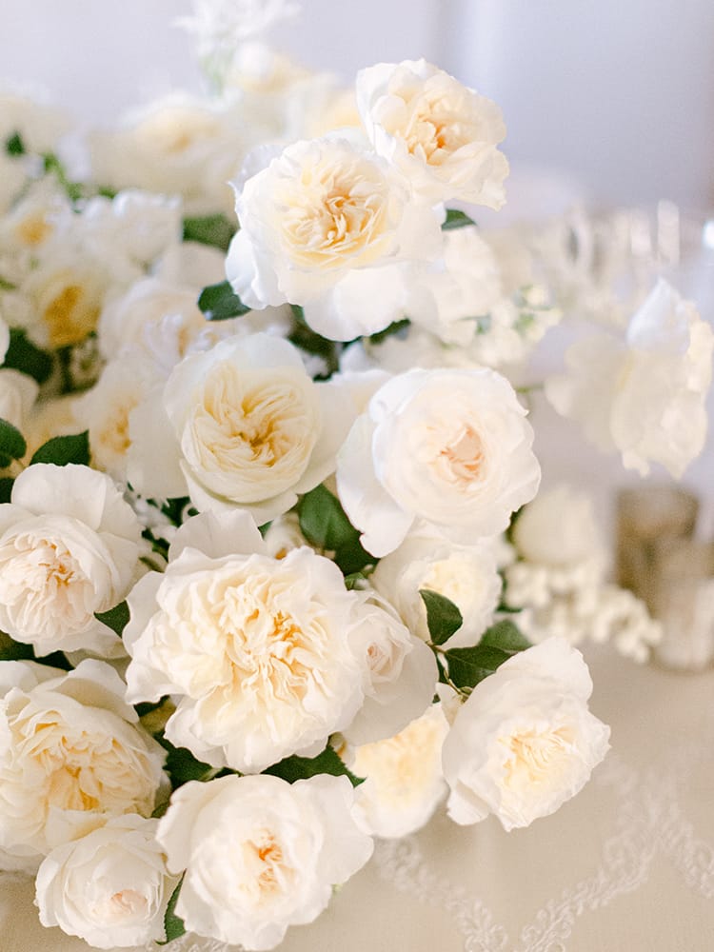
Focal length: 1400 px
true distance the white rose near column 246, row 645 to the green leaf near column 313, row 767 ... 0.079 m
the green leaf near column 313, row 767 camera range ... 0.567 m
the spot at pixel column 229, row 420 camera depth ... 0.566 m
distance camera to the white rose near column 246, row 645 ... 0.515 m
shallower of the glass votive holder near column 650, row 533 and the spot at pixel column 238, row 265 ... The spot at pixel column 238, row 265
which nearer the spot at pixel column 231, row 640 vs the spot at pixel column 35, row 348 ... The spot at pixel column 231, row 640
